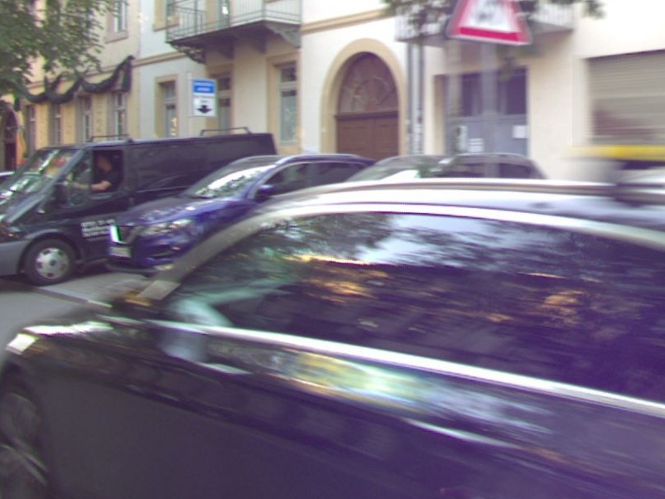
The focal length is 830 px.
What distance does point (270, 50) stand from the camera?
19604 millimetres

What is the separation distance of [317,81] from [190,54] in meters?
5.17

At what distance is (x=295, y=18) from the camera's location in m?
18.8

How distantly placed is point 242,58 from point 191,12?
9.37 ft

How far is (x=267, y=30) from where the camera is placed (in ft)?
59.8

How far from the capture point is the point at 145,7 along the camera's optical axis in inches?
970

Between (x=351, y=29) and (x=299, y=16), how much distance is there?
77.0 inches

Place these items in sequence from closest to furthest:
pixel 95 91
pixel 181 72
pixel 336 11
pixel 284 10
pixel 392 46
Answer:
pixel 392 46 → pixel 336 11 → pixel 284 10 → pixel 181 72 → pixel 95 91

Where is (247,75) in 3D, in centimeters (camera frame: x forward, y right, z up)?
(2046, -204, 409)

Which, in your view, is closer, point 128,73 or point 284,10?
point 284,10

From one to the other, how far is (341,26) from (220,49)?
14.8ft

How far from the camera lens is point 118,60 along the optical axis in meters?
26.1

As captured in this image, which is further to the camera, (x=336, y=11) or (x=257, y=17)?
(x=257, y=17)

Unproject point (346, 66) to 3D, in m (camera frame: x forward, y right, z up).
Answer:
(17.57, 0.29, 3.78)

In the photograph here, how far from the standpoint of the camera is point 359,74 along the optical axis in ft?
61.1

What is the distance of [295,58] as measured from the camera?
1886cm

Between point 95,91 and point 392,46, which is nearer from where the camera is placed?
point 392,46

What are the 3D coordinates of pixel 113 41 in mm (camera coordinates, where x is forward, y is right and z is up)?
(26394, -6589, 6221)

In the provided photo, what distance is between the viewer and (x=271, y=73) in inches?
778

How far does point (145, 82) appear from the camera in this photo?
81.1 feet

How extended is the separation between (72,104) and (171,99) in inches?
260

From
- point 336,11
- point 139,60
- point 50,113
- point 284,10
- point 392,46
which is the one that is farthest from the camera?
point 50,113

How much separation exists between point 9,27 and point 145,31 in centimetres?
886
